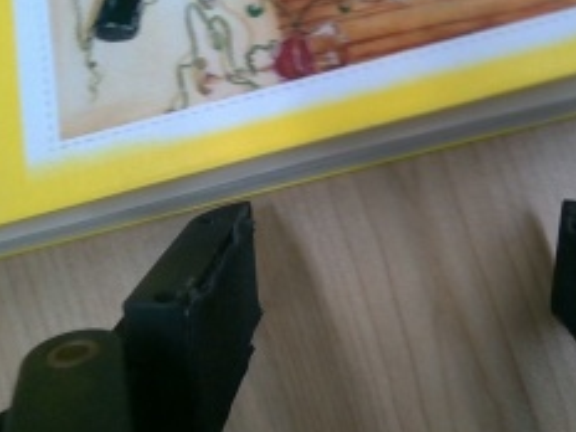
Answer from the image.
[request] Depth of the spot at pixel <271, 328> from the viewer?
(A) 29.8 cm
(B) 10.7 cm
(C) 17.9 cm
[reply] (B)
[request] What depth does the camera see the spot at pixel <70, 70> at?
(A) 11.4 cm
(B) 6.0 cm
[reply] (A)
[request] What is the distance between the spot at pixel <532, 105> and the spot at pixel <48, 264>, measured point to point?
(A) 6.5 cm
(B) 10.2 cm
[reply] (B)
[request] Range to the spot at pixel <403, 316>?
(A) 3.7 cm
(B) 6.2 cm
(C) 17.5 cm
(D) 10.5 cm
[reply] (D)
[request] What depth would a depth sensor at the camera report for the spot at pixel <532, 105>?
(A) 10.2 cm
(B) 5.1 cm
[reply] (A)
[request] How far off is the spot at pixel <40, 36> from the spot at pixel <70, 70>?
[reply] 1.0 cm.
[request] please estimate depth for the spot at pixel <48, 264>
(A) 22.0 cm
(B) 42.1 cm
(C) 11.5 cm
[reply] (C)
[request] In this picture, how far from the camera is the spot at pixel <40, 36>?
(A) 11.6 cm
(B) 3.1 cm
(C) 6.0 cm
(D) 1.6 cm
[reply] (A)
